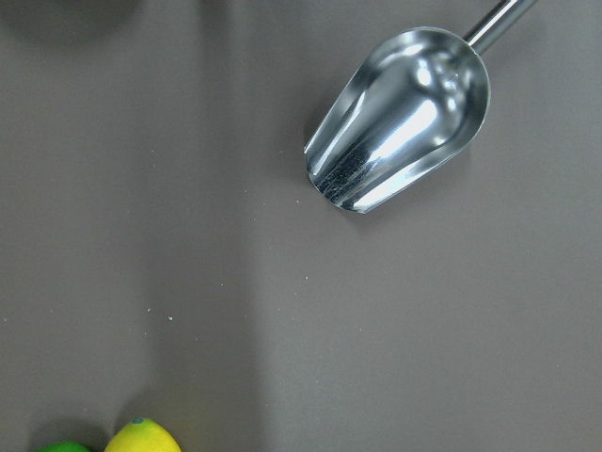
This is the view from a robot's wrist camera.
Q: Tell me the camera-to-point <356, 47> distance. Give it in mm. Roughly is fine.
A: 358 millimeters.
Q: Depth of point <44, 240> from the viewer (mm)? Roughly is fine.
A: 364 millimeters.
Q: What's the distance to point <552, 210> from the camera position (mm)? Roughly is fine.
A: 359 millimeters.
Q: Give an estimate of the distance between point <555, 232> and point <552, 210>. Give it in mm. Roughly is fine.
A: 18 millimeters.
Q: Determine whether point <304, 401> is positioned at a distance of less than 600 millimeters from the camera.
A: Yes.
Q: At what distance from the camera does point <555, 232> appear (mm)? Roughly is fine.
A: 360 millimeters.
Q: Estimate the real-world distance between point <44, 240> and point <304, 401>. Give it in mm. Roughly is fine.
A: 256 millimeters.
